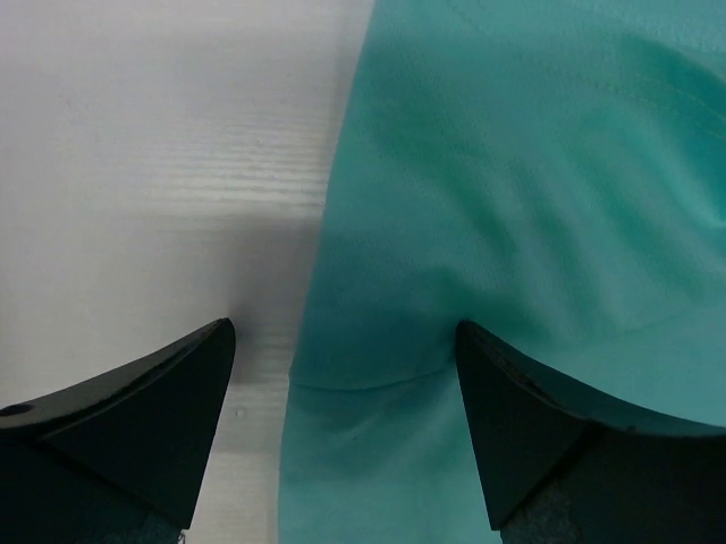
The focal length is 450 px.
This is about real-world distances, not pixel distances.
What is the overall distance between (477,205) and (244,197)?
75 mm

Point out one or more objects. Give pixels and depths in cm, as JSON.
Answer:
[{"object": "teal cloth", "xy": [511, 193], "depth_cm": 14.3}]

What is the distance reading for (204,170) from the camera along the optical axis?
14.1 cm

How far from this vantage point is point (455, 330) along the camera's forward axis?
0.499ft

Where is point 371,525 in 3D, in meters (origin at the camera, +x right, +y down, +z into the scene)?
(0.004, 0.097, 0.173)

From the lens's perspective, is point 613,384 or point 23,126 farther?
point 613,384

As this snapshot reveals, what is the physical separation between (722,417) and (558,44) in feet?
0.48

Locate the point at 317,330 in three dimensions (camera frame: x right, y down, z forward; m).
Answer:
(-0.015, 0.018, 0.152)

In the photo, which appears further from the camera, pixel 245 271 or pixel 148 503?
pixel 245 271

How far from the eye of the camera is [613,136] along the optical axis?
0.14m

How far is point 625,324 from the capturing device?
154mm

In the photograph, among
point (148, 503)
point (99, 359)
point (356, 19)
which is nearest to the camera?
point (148, 503)

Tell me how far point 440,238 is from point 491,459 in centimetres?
6.8

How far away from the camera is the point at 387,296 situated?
0.489ft

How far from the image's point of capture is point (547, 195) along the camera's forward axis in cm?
14.3

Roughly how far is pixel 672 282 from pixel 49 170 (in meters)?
0.21

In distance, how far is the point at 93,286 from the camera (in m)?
0.15

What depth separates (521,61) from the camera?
133mm
